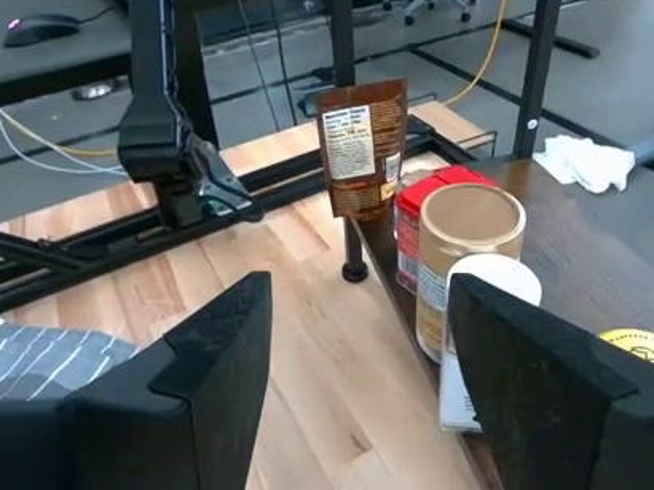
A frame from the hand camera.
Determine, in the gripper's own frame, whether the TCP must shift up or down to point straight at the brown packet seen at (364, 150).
It's down.
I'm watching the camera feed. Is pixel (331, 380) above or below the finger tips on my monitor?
In the image, pixel (331, 380) is below the finger tips.
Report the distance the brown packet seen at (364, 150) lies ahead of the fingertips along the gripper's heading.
32.6 centimeters more.
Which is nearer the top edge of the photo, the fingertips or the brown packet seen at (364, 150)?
The brown packet seen at (364, 150) is closer to the top edge than the fingertips.
